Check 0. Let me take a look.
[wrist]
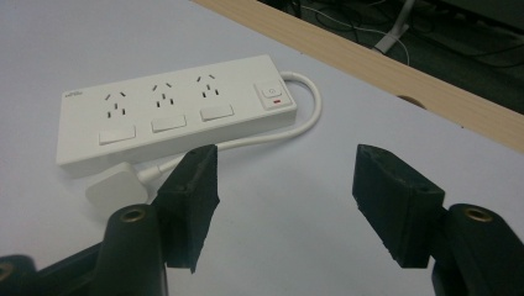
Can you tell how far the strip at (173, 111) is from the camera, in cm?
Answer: about 25.0 cm
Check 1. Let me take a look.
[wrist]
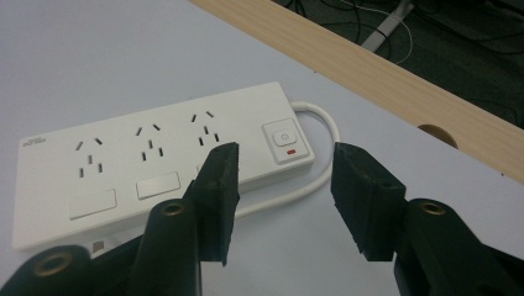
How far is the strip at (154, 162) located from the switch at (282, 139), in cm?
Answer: about 10.1 cm
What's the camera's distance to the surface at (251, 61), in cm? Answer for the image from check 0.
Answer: about 29.5 cm
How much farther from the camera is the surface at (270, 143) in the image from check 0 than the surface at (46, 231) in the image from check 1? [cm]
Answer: 9.0 cm
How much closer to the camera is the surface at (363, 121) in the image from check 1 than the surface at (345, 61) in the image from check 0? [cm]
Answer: 11.0 cm
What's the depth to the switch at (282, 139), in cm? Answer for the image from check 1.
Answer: about 21.8 cm
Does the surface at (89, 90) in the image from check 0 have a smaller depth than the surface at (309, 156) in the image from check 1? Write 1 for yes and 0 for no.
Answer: 0
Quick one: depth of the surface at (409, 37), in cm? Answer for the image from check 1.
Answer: about 130.6 cm
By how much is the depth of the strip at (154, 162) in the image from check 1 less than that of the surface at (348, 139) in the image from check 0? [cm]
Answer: 6.9 cm
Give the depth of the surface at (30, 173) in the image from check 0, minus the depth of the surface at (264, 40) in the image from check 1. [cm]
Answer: -10.5 cm
